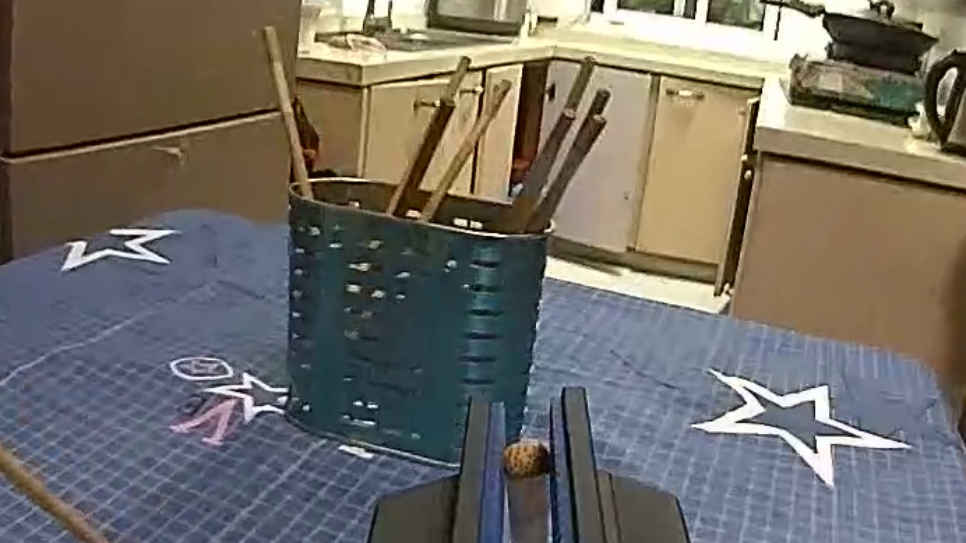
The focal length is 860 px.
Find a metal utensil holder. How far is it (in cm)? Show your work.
Position in the image: (411, 320)
Opposite edges: (290, 305), (534, 340)
Size in pixels = √((534 − 290)² + (340 − 305)²) = 246 px
True size ≈ 14.0 cm
Depth = focal length × true size / size in pixels = 860 × 14.0 / 246 = 48.9 cm
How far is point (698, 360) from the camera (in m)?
0.650
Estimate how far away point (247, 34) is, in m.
1.221
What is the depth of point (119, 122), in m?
1.008
